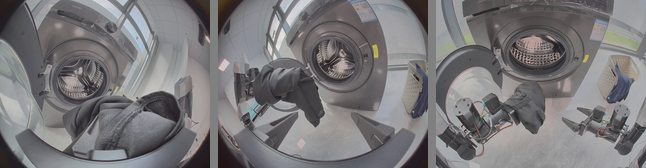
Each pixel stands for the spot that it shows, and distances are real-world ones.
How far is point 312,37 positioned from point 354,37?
0.729 feet

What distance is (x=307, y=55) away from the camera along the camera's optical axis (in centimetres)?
37.8

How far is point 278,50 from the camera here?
176.5cm

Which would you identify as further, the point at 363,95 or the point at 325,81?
the point at 325,81

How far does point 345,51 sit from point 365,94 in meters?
0.400

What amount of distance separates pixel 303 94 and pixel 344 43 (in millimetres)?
275

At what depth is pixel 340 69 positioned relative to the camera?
62.7cm

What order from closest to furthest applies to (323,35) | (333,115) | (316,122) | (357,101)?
(316,122), (323,35), (357,101), (333,115)

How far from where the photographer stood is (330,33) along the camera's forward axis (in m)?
0.213

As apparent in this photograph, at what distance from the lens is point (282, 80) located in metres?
0.130

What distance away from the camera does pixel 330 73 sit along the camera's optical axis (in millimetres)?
689

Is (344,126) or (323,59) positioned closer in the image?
(344,126)

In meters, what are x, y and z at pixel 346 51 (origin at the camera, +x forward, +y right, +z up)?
(0.456, 0.215, 0.298)

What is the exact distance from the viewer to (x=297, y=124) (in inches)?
23.61

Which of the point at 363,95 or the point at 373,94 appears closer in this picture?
the point at 373,94

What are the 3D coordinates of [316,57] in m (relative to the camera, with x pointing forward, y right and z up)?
(0.415, -0.053, 0.202)

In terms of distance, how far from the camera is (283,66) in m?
0.349

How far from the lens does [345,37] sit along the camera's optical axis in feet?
0.641

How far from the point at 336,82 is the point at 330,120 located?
38.2 cm

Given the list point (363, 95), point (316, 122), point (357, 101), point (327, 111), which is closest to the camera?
point (316, 122)

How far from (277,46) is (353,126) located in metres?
3.051

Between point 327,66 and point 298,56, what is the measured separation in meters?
0.361

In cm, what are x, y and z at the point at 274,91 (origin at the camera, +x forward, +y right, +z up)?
(12.1, -13.0, -2.1)
